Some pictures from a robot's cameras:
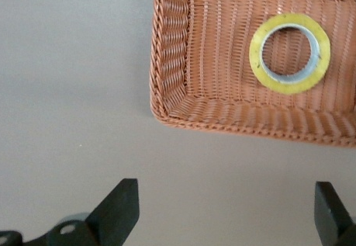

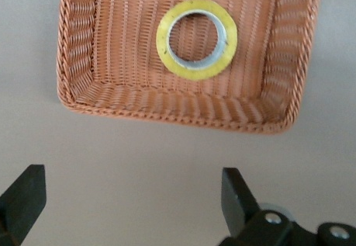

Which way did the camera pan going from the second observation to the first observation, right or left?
left
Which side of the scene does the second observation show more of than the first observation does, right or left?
right
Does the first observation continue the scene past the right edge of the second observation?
no
